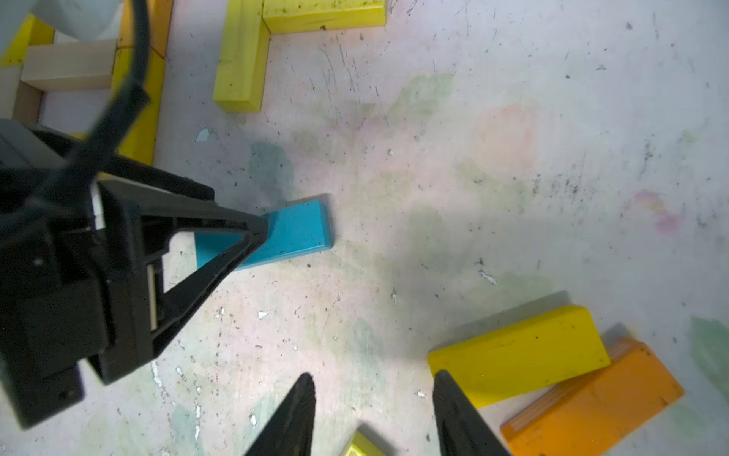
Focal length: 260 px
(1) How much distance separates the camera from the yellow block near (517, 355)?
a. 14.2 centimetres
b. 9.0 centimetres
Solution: a
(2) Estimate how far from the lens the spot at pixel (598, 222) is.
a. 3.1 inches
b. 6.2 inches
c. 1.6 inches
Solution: b
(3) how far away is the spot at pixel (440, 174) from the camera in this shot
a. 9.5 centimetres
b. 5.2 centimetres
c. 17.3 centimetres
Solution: c
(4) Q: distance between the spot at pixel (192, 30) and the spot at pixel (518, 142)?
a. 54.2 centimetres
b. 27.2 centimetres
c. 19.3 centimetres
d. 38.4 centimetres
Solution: b
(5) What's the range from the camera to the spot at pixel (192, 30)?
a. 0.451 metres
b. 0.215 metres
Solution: b
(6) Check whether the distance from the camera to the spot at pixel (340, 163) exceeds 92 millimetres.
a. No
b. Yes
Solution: b
